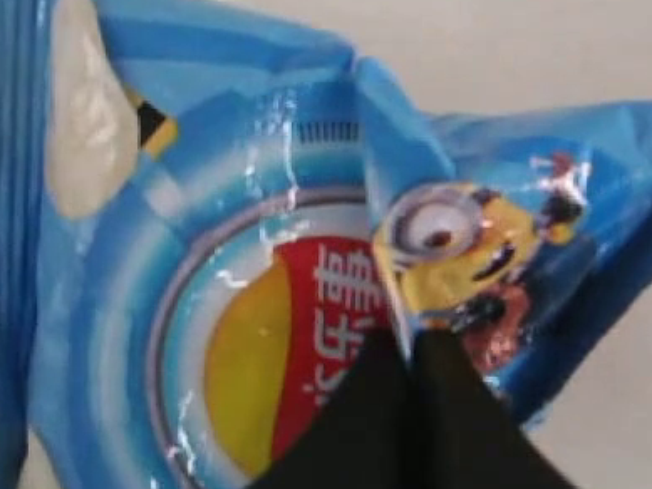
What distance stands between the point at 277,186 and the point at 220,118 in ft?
0.043

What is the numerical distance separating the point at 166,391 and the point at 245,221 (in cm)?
2.8

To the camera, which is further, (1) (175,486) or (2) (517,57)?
(2) (517,57)

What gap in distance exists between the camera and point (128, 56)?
0.411 feet

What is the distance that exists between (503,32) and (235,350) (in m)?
0.118

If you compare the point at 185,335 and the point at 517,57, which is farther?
the point at 517,57

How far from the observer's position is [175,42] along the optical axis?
0.410 ft

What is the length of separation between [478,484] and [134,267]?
0.069m

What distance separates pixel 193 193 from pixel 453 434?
0.187 ft

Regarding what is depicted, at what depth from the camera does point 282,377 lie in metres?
0.127

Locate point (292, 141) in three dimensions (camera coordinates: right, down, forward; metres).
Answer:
(-0.005, -0.015, 0.123)

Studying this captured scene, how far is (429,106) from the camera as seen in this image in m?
0.206

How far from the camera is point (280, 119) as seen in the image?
12.3cm

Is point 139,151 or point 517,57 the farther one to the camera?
point 517,57

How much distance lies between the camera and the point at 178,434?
0.130 m

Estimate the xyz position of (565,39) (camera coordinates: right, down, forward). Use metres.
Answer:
(0.061, -0.052, 0.202)

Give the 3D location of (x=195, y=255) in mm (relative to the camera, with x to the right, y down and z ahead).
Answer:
(-19, 2, 126)

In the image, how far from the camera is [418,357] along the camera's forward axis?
0.107 m

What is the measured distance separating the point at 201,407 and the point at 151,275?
2.1 cm

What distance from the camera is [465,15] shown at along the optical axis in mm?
203

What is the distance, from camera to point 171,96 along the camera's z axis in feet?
0.408
